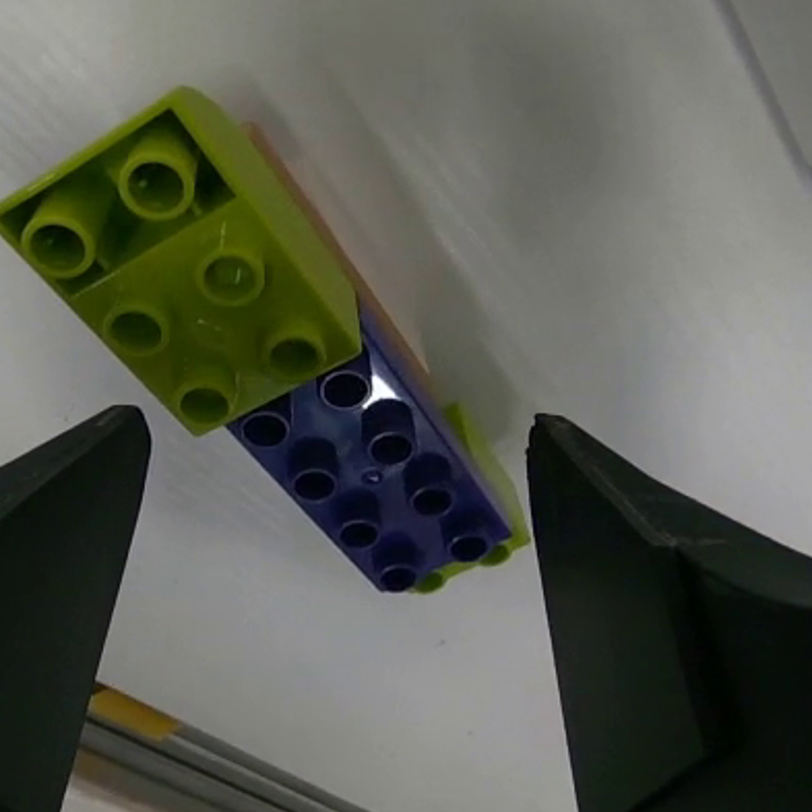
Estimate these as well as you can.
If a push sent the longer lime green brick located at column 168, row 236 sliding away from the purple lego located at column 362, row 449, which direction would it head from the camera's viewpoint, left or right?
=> left
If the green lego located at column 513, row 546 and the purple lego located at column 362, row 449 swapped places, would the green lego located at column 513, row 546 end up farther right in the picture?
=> no
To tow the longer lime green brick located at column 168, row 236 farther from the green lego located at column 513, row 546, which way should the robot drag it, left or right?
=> left
